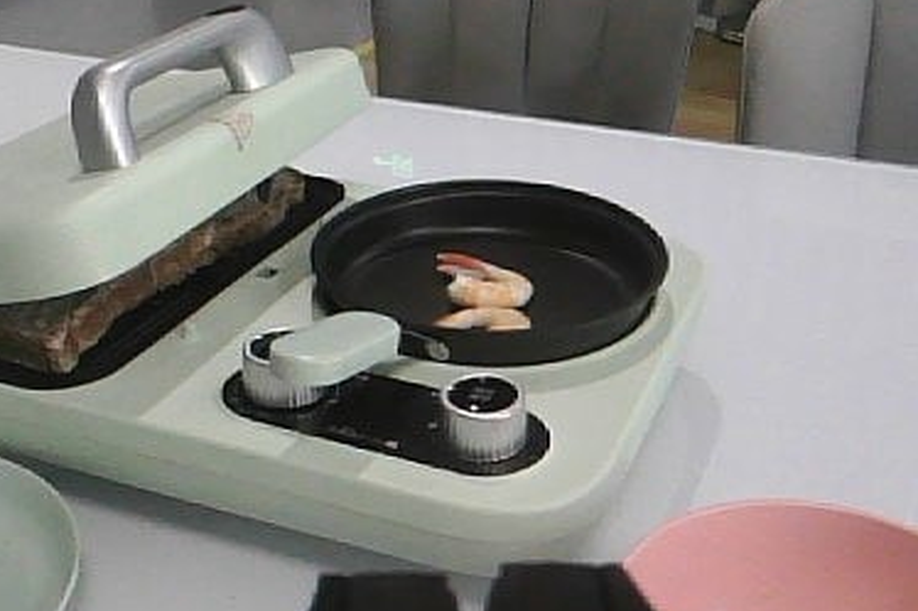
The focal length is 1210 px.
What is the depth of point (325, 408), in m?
0.47
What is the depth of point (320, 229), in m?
0.57
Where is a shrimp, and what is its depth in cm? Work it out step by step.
Pixel: (482, 285)
Edges: (453, 279), (532, 284)
Size in pixels = √((532 − 453)² + (284 − 279)²) = 79 px
Real size ≈ 3.9 cm
Depth = focal length × real size / size in pixels = 1210 × 3.9 / 79 = 59.7 cm
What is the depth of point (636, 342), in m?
0.51
